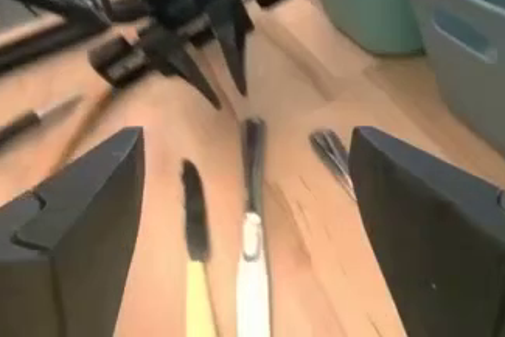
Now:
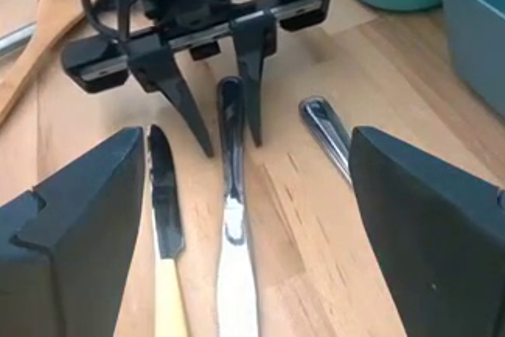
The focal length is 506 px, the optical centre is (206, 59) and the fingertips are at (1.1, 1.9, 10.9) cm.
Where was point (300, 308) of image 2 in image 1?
[309, 300]
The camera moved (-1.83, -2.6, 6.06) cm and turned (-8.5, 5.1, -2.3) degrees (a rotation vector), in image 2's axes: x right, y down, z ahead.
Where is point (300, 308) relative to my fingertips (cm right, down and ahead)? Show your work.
Same point in image 1: (309, 300)
Lens distortion: small
With the camera's turn undone = (309, 300) rotated by (8.5, -5.1, 2.3) degrees = (251, 214)
Disparity in y = 214 − 308 = -94 px
Pixels from centre = 214 − 59 = 155 px
Depth = (focal length × move down − pixels from centre × move ahead) ÷ disparity = (506 × (-2.6) − 155 × 6.06) ÷ (-94) = (-1315.6 − 939.3) ÷ (-94) = -2254.9 ÷ (-94) = 24.0 cm
Right of the camera = (x − centre x) × depth ÷ focal length = (300 − 206) × 24.0 ÷ 506 = 4.5 cm
Down from the camera = (y − centre y) × depth ÷ focal length = (308 − 59) × 24.0 ÷ 506 = 11.8 cm
From the fingertips = (right, down, depth) − fingertips = (4.5, 11.8, 24.0) − (1.1, 1.9, 10.9) = (3.4, 9.9, 13.1) cm
Between the fingers? no
